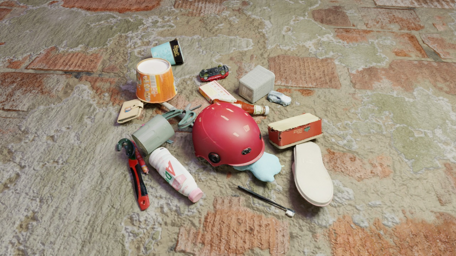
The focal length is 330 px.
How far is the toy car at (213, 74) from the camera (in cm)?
130.9
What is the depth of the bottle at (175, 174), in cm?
96.0
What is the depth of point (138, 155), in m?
1.02
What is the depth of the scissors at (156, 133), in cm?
110.3
